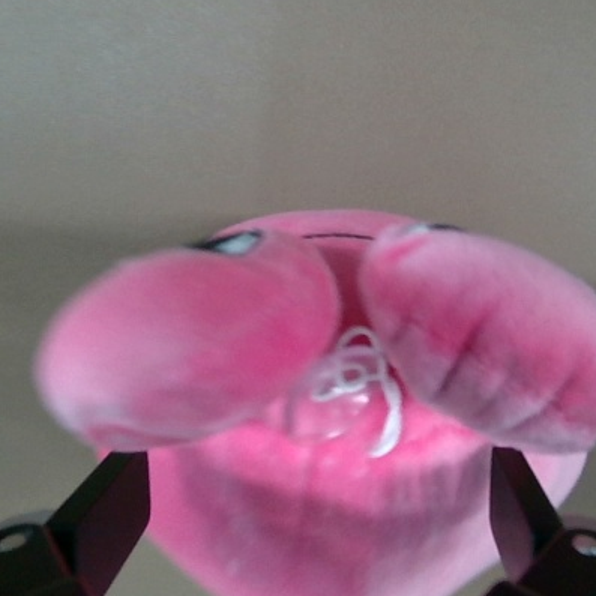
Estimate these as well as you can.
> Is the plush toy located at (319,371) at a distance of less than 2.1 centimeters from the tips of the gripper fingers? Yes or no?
no
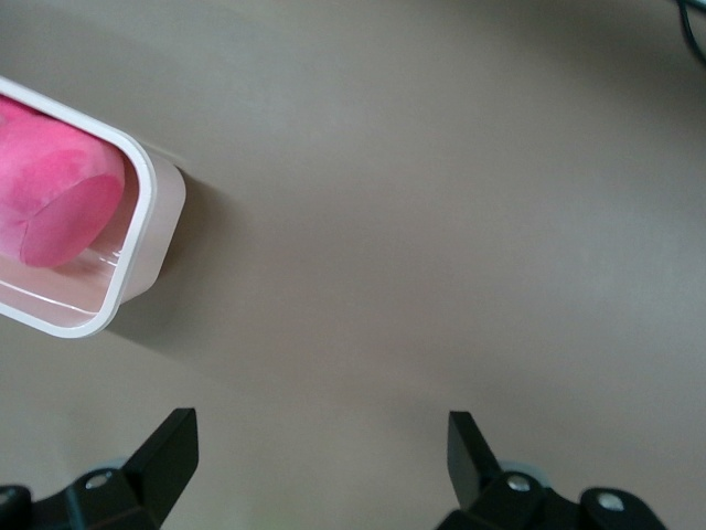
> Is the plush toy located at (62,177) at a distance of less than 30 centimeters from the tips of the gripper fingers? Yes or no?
no
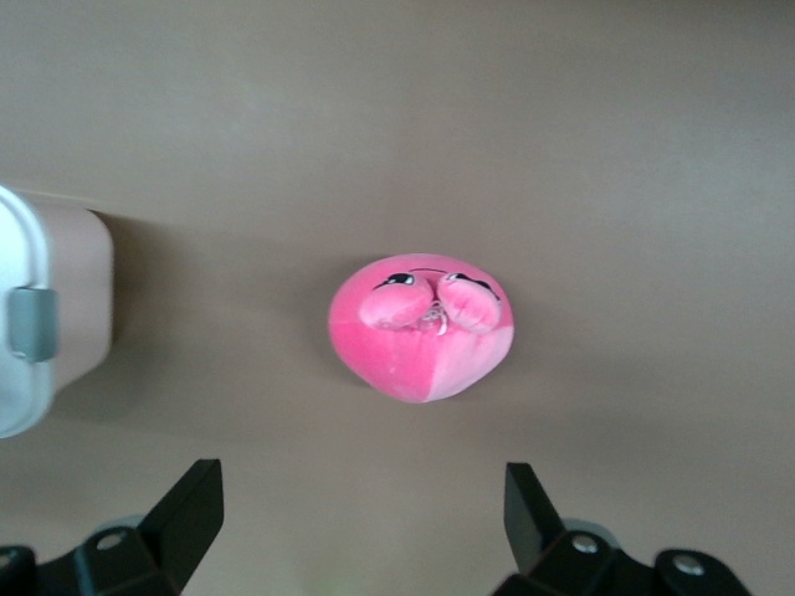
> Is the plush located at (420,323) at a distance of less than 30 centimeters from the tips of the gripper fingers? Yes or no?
yes
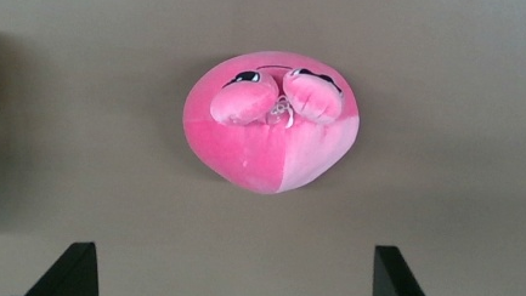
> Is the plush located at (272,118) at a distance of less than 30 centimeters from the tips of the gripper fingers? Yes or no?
yes
